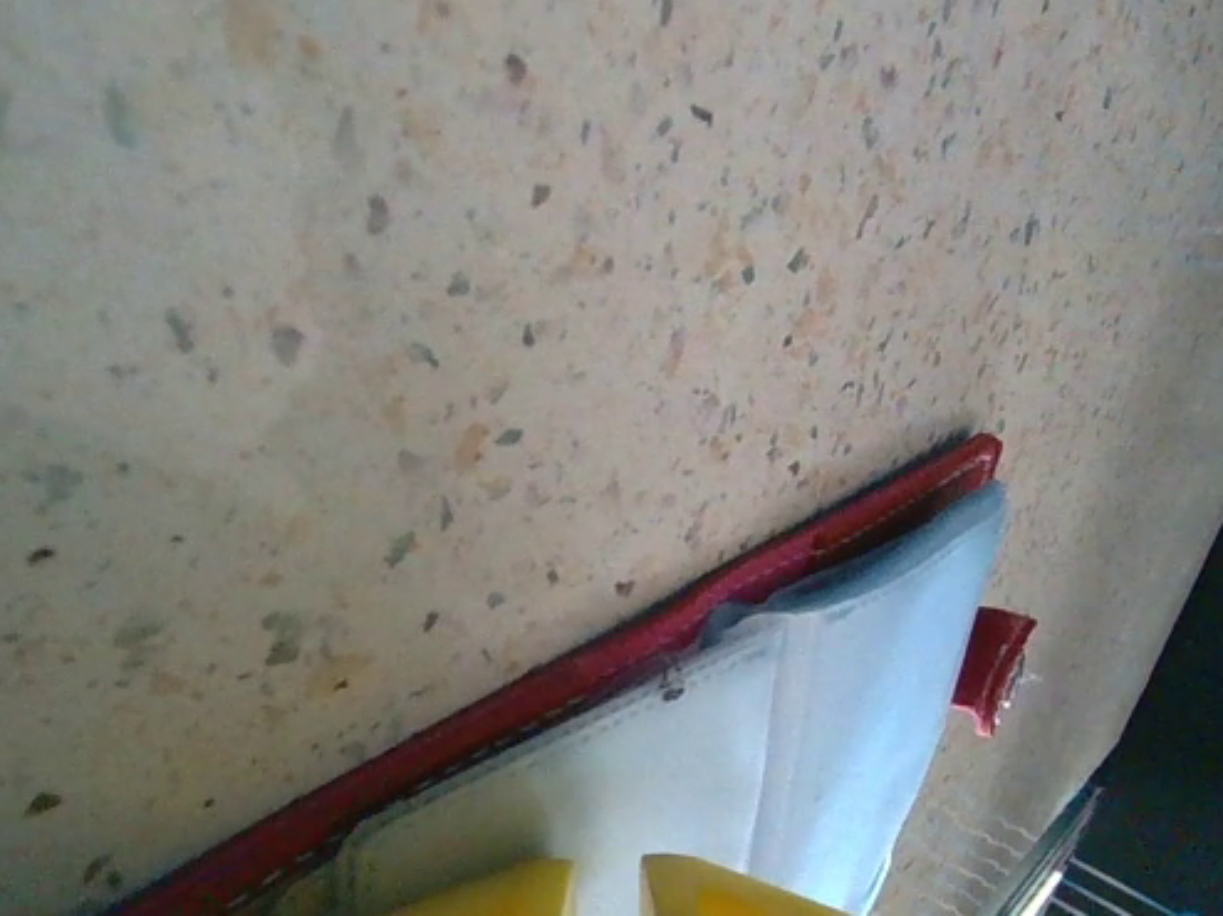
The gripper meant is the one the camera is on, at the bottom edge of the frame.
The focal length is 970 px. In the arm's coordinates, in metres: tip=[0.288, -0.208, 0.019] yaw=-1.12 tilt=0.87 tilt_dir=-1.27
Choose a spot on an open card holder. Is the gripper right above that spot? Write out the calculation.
Open card holder: at (518, 721)
Going straight down, the gripper lands at: (577, 883)
Gap right in the picture ≈ -0.001 m
Gap up in the picture ≈ 0.018 m
Picture right, in the arm's axes = (cos(yaw), sin(yaw)) = (cos(-1.12), sin(-1.12)) = (0.436, -0.900)
Picture up, in the arm's axes = (-sin(yaw), cos(yaw)) = (0.900, 0.436)
Move = gap right · picture right + gap up · picture up = -0.001 · (0.436, -0.900) + 0.018 · (0.900, 0.436) = (0.016, 0.009) m
Target = tip + move = (0.288, -0.208) + (0.016, 0.009) = (0.304, -0.199) m
Distance to move = √(0.016² + 0.009²) = 0.018 m
Lined up (within 0.02 m)? 0.018 < 0.02, so yes
